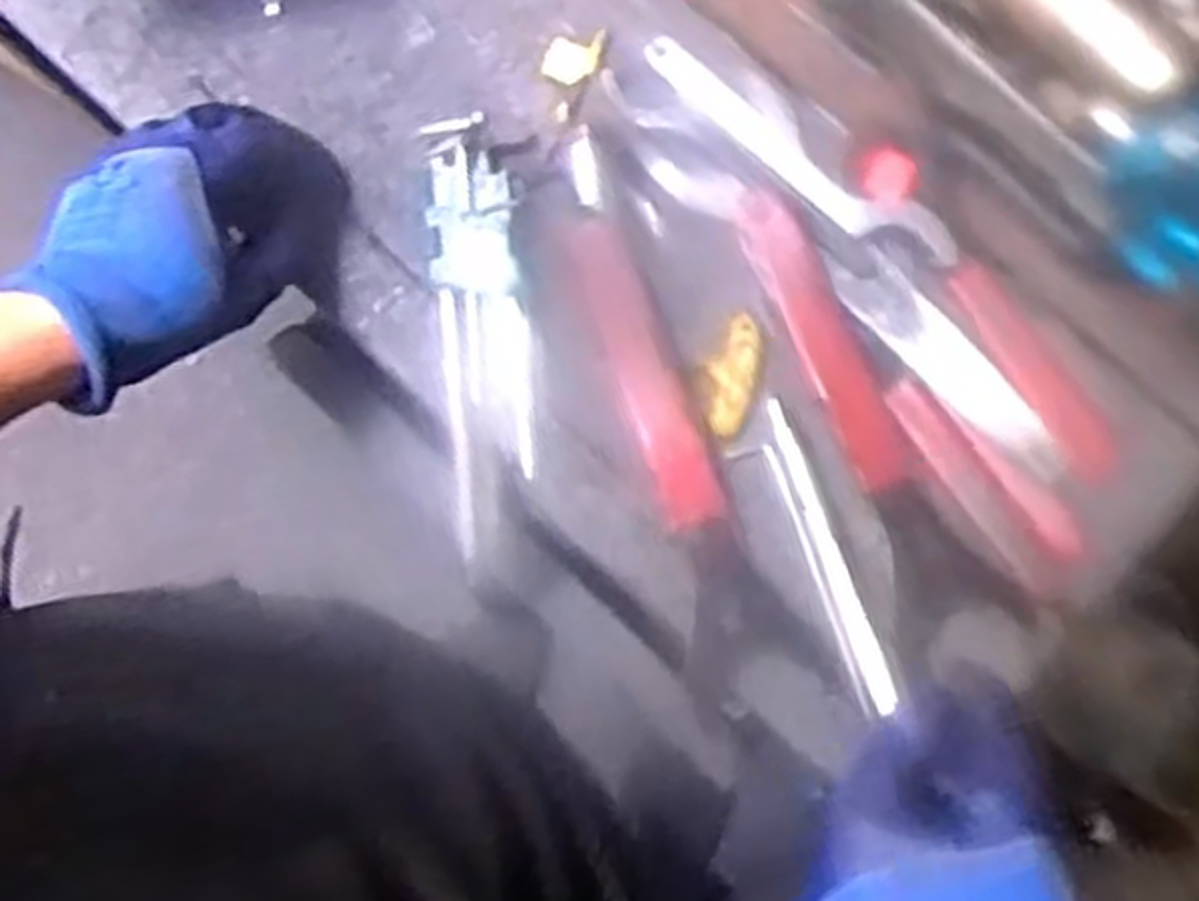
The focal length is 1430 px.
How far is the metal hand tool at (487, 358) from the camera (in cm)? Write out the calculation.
Opposite edges: (464, 117), (511, 603)
Actual size across the view ≈ 23.7 cm
Apparent size = √((511 − 464)² + (603 − 117)²) = 488 px
Depth = focal length × actual size ÷ apparent size = 1430 × 23.7 ÷ 488 = 69.4 cm
